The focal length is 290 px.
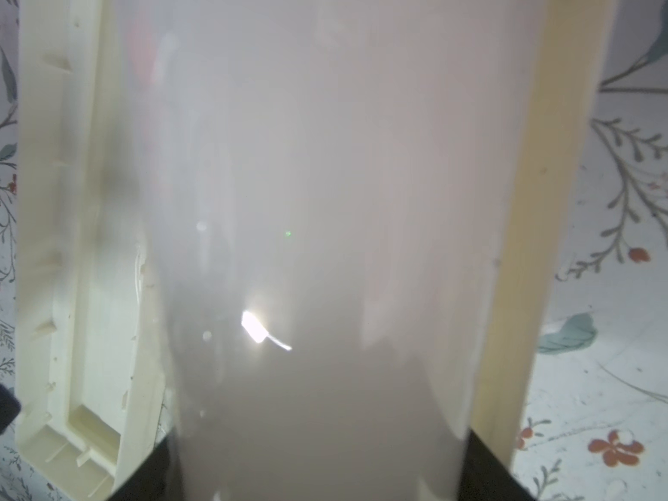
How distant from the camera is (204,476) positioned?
64mm

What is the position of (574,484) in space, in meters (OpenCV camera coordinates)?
(0.106, 0.096, 0.135)

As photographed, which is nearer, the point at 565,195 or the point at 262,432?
the point at 262,432

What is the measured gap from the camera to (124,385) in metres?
0.204

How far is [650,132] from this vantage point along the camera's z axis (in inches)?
4.05

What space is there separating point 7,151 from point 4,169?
0.043ft

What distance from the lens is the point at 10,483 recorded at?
0.935 feet

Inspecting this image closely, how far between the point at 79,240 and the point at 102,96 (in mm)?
90

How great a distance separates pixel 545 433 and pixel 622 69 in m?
0.136

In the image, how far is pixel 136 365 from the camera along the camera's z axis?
0.566 ft

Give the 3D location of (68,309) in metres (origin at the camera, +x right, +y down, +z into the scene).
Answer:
(-0.177, 0.037, 0.184)

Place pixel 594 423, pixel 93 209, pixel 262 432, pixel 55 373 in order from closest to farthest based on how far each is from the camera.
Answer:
pixel 262 432, pixel 594 423, pixel 93 209, pixel 55 373

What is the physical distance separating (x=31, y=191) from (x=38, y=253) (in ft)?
0.117

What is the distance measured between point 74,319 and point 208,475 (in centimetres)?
19.7

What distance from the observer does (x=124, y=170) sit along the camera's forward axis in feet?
0.536

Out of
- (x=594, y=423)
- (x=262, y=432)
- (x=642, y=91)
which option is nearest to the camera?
(x=262, y=432)

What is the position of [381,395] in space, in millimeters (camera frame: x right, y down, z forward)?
(16, 45, 100)

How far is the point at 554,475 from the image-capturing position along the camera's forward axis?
0.447 feet

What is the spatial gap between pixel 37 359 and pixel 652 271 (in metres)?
0.331

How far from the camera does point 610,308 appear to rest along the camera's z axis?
0.384 ft

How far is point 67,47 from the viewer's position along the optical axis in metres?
0.139

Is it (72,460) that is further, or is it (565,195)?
(72,460)

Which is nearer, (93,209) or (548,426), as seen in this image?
(548,426)
